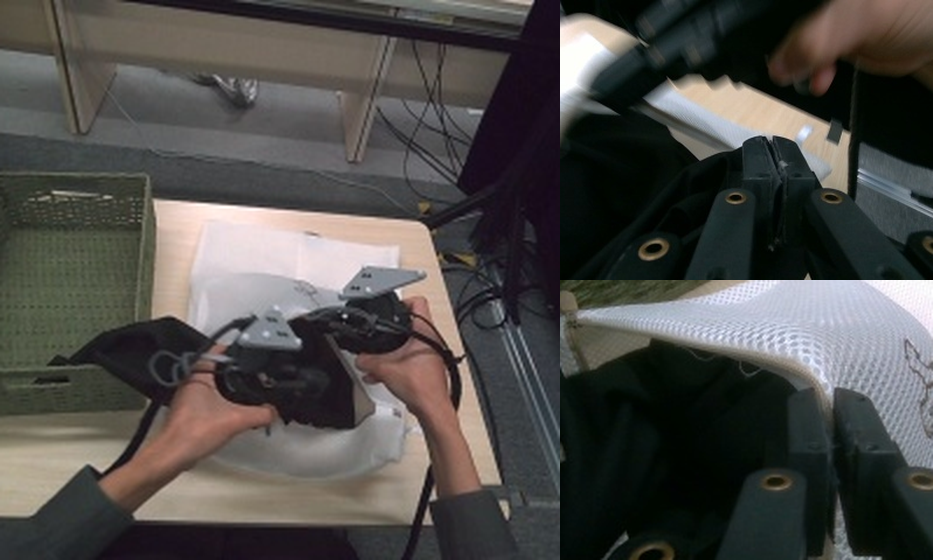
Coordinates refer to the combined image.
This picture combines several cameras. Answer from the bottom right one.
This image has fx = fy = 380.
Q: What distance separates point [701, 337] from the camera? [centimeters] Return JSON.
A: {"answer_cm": 14.3}
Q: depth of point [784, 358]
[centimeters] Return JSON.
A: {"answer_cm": 12.5}
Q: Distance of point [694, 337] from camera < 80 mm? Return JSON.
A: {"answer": false}
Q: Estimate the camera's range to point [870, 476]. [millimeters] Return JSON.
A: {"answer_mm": 76}
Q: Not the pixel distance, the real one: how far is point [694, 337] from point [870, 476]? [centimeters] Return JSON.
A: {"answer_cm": 9.2}
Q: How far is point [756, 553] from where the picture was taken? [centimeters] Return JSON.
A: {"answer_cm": 5.5}
